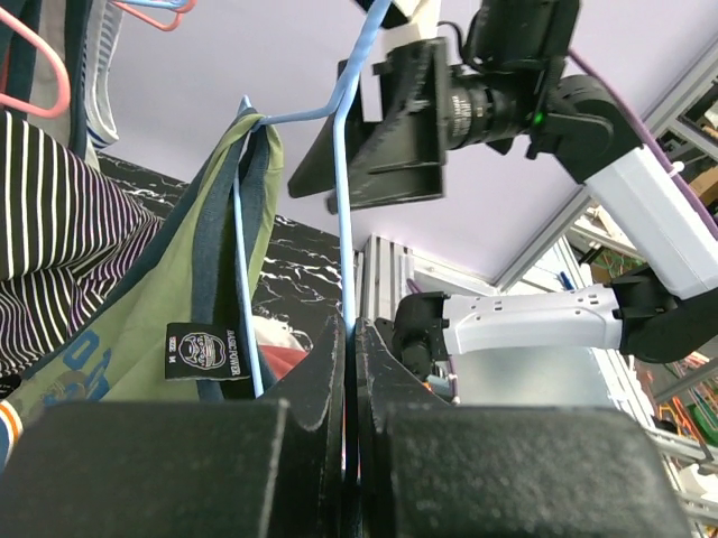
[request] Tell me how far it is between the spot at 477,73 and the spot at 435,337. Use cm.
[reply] 30.3 cm.
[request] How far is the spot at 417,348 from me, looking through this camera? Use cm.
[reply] 53.2 cm.
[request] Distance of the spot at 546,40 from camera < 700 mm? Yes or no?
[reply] Yes.
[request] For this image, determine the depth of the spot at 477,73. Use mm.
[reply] 343 mm.
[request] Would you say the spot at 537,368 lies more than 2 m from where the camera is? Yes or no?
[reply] No.
